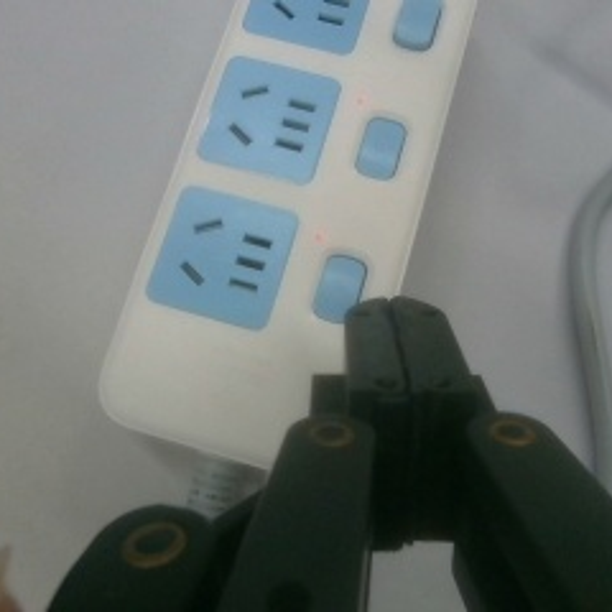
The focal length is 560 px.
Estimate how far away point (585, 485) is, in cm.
6.1
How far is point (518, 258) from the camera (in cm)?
18.0
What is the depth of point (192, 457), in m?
0.168
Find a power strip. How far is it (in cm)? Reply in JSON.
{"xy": [279, 243], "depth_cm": 15.1}
